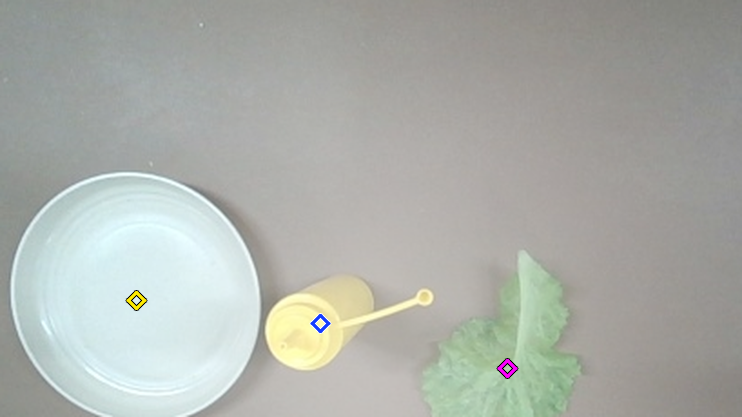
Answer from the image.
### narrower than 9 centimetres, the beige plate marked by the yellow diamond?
Nope.

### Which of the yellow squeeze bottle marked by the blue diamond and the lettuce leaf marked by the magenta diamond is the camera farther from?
lettuce leaf

